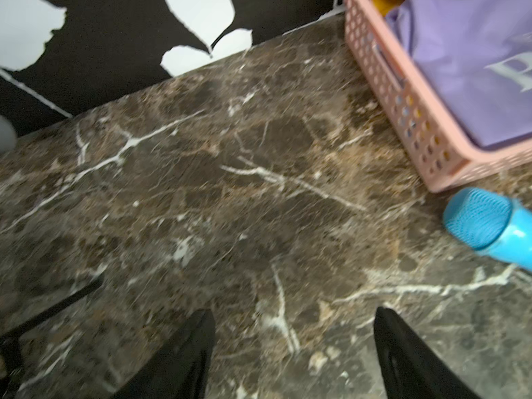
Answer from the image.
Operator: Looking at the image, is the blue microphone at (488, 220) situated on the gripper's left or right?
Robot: right
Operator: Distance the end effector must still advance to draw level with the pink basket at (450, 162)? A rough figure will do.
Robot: 11 cm
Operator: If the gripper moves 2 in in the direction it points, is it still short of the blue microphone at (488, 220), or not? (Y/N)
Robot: Y
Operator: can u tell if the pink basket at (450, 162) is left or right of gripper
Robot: right
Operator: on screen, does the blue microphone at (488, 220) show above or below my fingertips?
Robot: above
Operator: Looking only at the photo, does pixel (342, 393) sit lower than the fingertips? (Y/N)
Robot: Y
